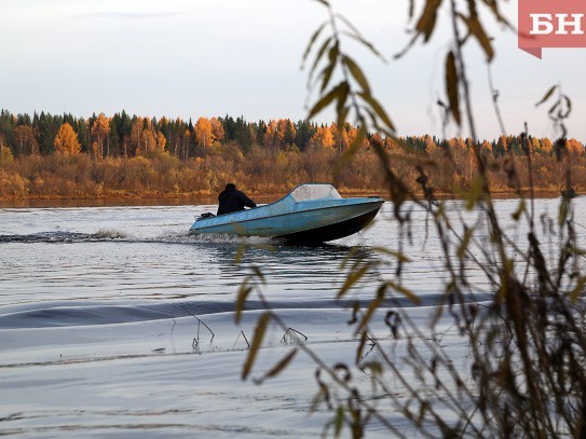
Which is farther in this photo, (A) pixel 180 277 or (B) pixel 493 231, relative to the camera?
(A) pixel 180 277

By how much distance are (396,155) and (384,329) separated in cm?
759

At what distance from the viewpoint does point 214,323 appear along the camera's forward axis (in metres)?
10.7

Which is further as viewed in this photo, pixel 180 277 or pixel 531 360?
pixel 180 277

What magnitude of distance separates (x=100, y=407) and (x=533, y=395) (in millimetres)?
4053

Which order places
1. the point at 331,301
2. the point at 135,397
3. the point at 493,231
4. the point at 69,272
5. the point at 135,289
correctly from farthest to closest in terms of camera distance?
the point at 69,272 → the point at 135,289 → the point at 331,301 → the point at 135,397 → the point at 493,231

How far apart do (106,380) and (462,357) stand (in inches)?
104

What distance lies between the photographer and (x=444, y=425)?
284 cm

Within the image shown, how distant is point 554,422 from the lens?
526cm

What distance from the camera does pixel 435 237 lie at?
30438 millimetres

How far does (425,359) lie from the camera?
24.8 ft

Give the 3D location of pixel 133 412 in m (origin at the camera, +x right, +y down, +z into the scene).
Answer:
(-0.95, 1.15, 6.16)

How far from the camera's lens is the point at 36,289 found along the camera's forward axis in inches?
618

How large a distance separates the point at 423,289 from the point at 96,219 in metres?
31.8

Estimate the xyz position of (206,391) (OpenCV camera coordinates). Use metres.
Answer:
(-0.57, 1.13, 6.79)

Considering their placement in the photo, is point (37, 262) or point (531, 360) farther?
point (37, 262)

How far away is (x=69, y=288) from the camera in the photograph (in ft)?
52.1

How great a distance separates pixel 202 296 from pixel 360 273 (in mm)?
11800

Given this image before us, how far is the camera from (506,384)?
2799mm

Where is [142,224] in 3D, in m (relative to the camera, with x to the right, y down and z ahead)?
(-5.75, 0.21, 39.68)

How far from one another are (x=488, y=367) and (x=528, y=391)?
0.36 meters

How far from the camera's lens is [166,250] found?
26340 mm

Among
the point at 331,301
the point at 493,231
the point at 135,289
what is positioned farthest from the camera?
the point at 135,289
